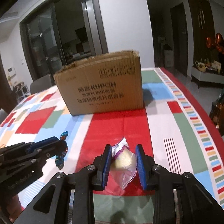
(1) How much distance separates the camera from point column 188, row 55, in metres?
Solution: approximately 1.780 m
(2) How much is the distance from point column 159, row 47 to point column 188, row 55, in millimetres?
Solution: approximately 1397 mm
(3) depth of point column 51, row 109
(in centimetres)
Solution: approximately 43.8 cm
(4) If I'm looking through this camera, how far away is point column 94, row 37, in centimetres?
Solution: approximately 128.9 cm
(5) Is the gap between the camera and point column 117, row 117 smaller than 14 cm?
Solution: no
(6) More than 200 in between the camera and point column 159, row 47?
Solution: no
